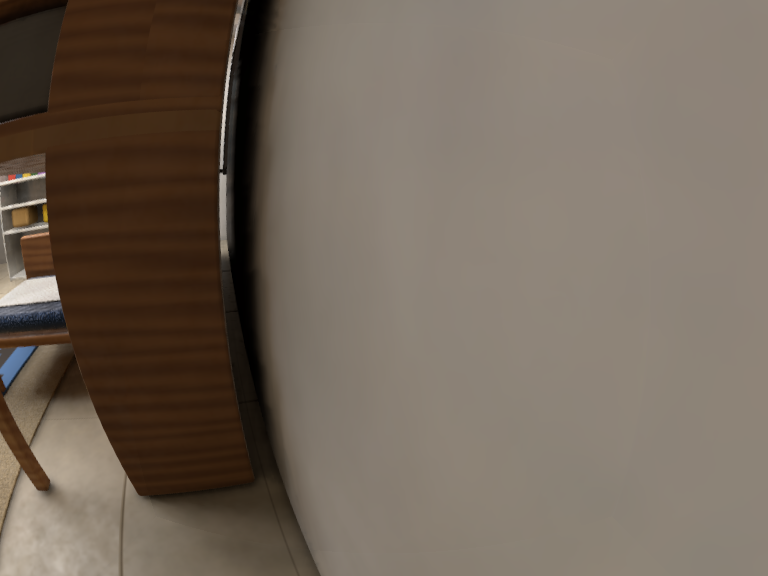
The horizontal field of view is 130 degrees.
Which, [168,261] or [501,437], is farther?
[168,261]

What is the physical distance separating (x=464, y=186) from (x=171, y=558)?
973 mm

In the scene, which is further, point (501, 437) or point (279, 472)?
point (279, 472)

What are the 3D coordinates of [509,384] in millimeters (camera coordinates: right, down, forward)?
(39, 30, 97)

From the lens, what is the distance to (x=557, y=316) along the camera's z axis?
0.263 ft

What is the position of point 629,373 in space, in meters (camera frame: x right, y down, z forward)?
(0.056, 0.020, 0.061)

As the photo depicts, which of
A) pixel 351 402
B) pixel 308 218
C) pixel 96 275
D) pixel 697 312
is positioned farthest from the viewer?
pixel 96 275

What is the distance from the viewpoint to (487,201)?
9.9cm

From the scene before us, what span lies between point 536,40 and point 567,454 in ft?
0.38

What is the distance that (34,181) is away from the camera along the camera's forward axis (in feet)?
6.43

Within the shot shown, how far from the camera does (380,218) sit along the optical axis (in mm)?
164

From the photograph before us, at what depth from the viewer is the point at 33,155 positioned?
0.35m

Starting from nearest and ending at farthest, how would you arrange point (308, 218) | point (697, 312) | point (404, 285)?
point (697, 312)
point (404, 285)
point (308, 218)

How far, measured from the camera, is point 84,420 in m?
0.84

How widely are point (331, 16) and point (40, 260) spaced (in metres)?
2.00

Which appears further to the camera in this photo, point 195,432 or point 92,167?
point 195,432

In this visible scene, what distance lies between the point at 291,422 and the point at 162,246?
403 mm

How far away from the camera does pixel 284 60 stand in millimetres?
372

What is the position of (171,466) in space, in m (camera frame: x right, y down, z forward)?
(-0.559, 0.470, 0.679)

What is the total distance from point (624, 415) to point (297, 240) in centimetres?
30.9

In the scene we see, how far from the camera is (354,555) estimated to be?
0.921 ft

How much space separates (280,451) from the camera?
2.399 ft

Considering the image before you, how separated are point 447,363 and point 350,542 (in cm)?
29.5
